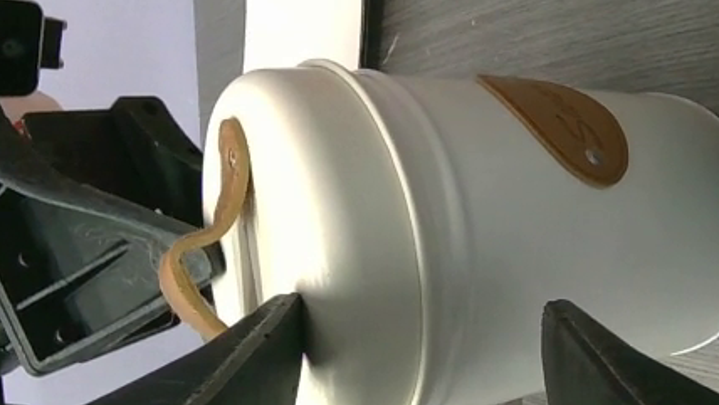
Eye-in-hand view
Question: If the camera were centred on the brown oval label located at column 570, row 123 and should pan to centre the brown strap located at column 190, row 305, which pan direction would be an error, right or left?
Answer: Right

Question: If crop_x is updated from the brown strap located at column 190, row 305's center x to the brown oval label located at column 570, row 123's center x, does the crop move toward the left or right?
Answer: Right

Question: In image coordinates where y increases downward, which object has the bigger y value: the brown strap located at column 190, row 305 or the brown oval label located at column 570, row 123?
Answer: The brown strap

